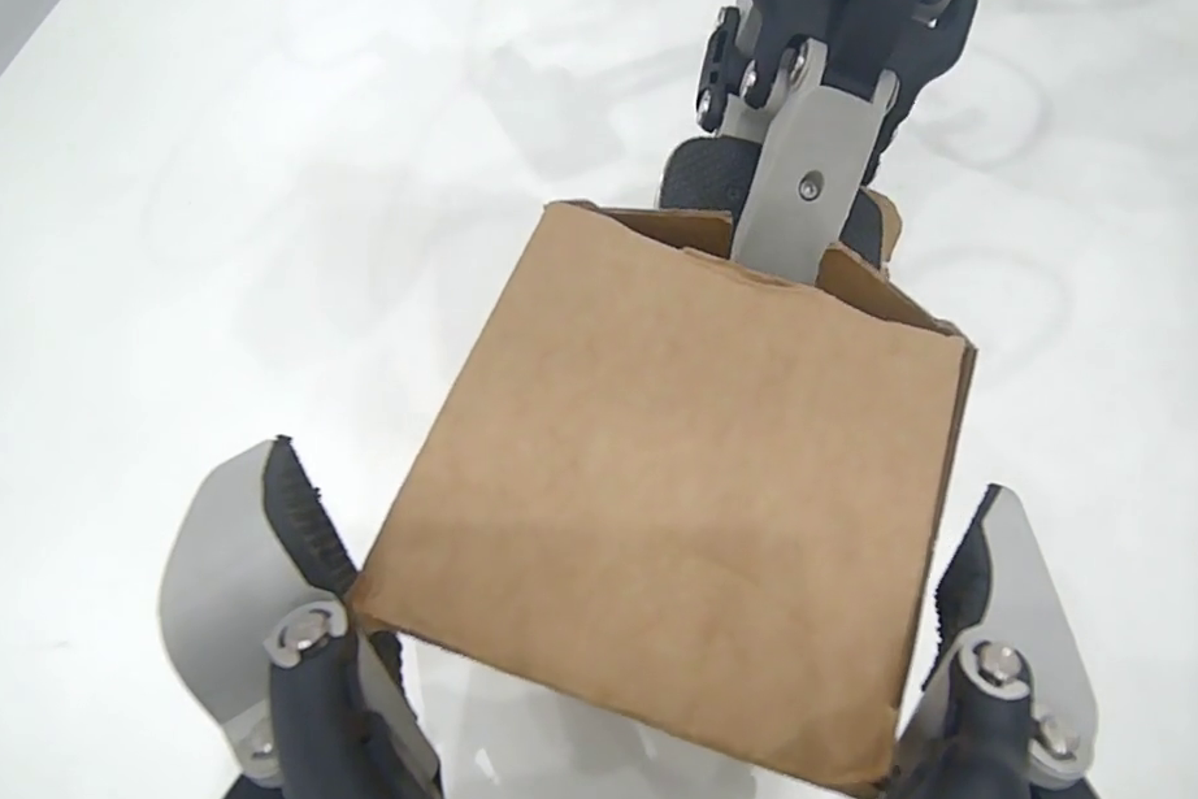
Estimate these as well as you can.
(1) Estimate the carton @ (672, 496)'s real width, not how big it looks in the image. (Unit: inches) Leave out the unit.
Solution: 3.1
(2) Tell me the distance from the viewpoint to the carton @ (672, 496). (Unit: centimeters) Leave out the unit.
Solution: 9.2
